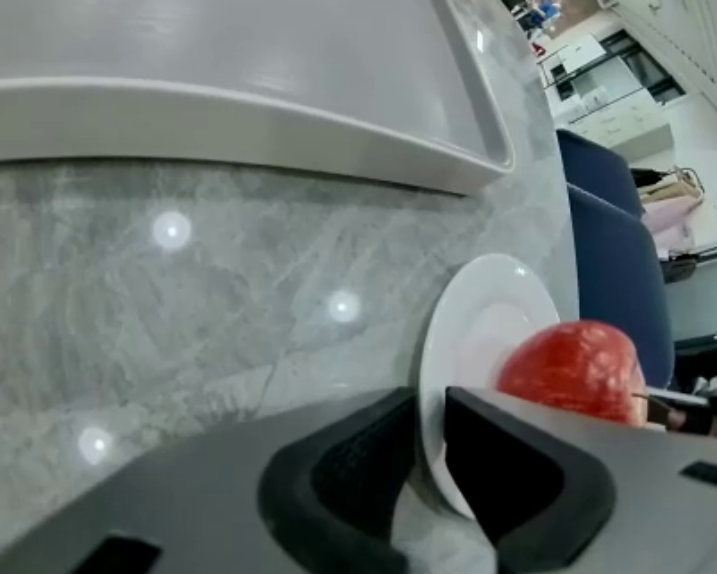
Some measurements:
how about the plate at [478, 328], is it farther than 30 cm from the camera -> No
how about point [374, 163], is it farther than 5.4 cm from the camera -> Yes
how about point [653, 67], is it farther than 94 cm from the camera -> Yes
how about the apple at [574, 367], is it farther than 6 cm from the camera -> Yes
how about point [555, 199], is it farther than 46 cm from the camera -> No
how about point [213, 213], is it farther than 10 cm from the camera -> No
